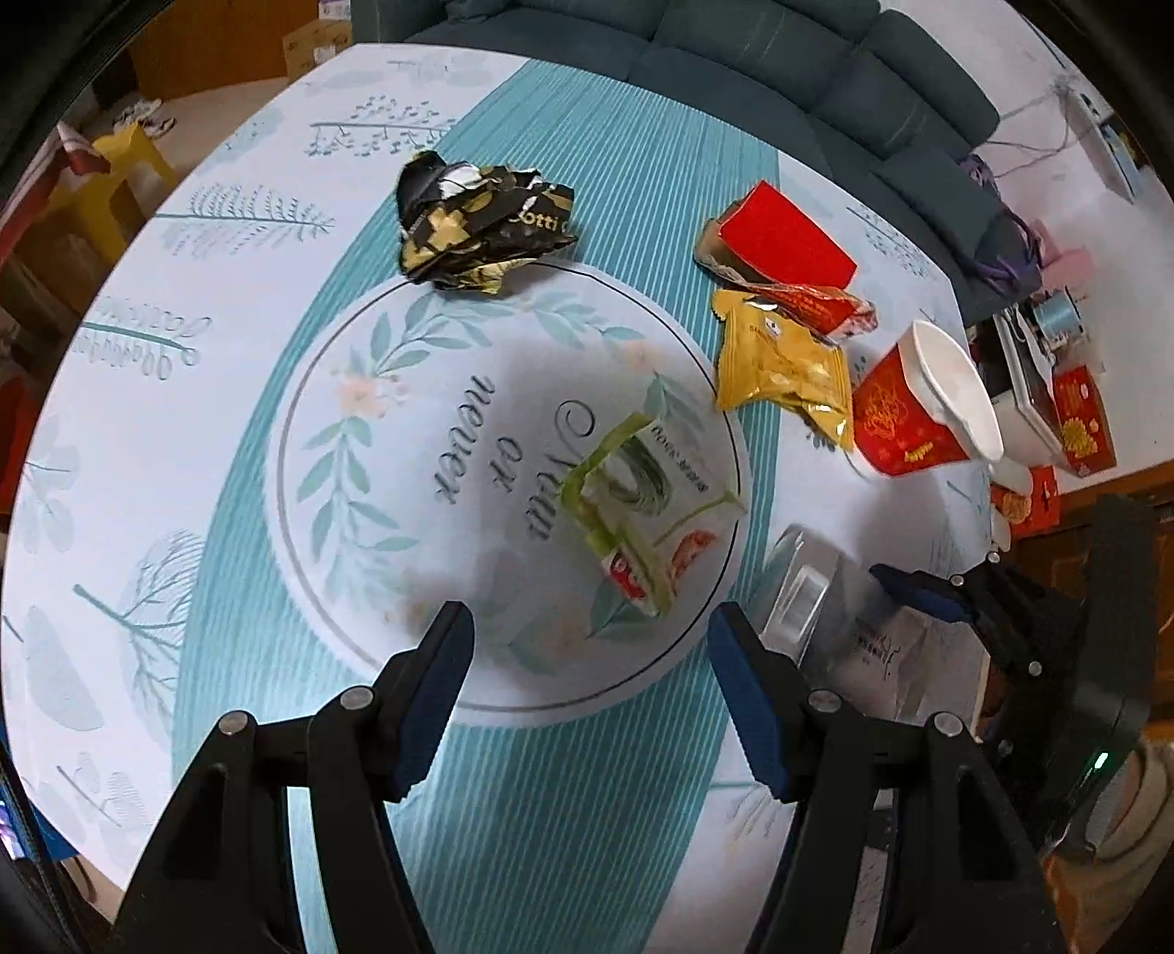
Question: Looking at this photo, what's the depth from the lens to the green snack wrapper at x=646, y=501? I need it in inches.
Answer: It's about 6.8 in away.

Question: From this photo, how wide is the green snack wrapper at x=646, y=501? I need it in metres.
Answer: 0.058 m or so.

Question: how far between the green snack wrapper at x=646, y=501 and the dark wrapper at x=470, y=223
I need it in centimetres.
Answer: That's roughly 12.2 cm.

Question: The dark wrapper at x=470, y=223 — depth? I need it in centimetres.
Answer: 13.2 cm or so.

